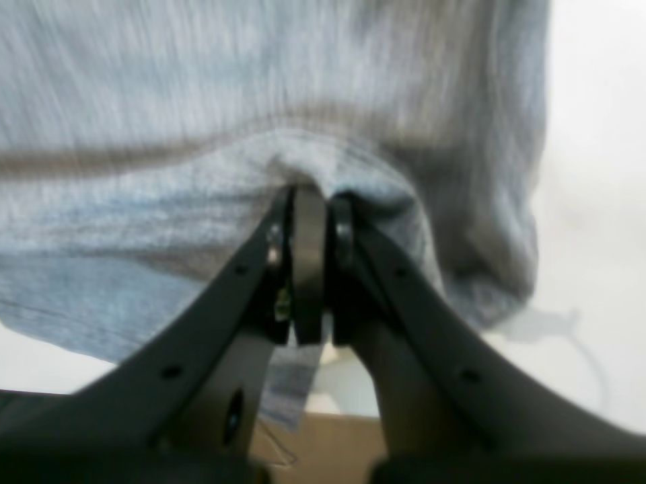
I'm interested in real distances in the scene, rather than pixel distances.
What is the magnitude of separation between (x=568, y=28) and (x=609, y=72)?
0.89 inches

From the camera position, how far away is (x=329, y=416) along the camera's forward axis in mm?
220

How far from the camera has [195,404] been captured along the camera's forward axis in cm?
5.4

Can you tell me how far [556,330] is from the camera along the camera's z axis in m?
0.182

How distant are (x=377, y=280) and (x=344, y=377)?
141 mm

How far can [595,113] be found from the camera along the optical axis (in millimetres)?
141

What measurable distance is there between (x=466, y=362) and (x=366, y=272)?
3.2cm

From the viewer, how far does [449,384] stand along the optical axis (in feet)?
0.184

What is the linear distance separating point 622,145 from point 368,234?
0.393 ft

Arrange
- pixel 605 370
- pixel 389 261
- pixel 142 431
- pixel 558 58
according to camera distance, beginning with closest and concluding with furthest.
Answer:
pixel 142 431 < pixel 389 261 < pixel 558 58 < pixel 605 370

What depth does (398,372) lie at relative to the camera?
71mm

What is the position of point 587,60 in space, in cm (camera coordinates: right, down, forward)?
(9.6, -6.6, 13.4)

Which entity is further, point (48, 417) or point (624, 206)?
point (624, 206)

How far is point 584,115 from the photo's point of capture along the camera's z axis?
14.1cm

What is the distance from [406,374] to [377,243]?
3.7cm

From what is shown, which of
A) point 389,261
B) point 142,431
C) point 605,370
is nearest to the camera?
point 142,431

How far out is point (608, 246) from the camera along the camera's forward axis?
6.32 inches

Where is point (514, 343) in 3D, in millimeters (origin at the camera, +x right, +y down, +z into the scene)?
(97, 52, 187)

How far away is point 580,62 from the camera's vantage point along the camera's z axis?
135mm

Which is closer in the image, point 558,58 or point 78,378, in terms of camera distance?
point 558,58

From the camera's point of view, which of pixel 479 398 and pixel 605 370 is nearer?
pixel 479 398

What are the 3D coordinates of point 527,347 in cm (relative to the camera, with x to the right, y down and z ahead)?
(10.4, 5.3, 18.7)
